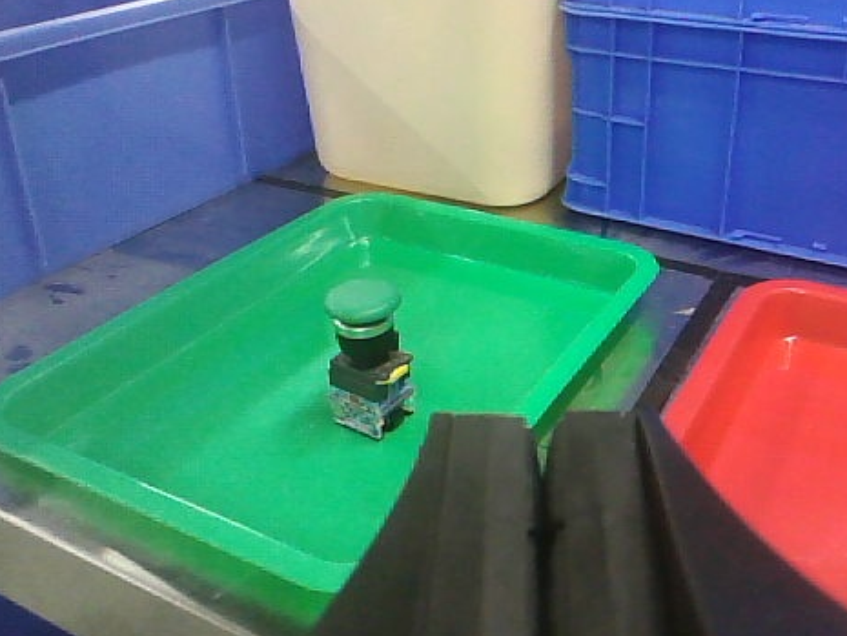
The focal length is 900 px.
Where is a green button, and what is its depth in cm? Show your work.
Position in the image: (357, 303)
Edge pixels: (325, 302), (399, 302)
Size in pixels = 399 - 325 = 74 px
Real size: about 3.7 cm
Distance = focal length * real size / size in pixels = 900 * 3.7 / 74 = 45.0 cm
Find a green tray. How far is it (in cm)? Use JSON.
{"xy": [184, 412], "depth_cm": 48.7}
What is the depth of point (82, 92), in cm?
61.9
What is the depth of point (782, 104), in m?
0.609
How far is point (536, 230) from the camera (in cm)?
62.9
